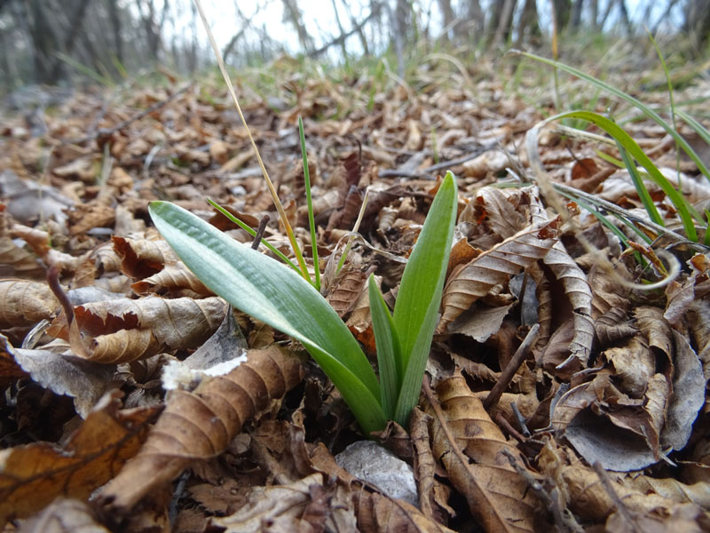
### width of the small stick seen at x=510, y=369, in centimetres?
The small stick seen at x=510, y=369: about 0.3 centimetres.

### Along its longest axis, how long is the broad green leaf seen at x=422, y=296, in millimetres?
It measures roughly 71 millimetres.

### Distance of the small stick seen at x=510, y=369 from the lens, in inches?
The camera is 6.0 inches from the small stick seen at x=510, y=369.

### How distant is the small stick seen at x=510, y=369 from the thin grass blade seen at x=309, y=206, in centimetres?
8.0 centimetres

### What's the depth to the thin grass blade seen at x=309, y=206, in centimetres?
16.0 centimetres or so.

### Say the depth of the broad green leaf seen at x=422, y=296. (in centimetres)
Around 14.1 centimetres.

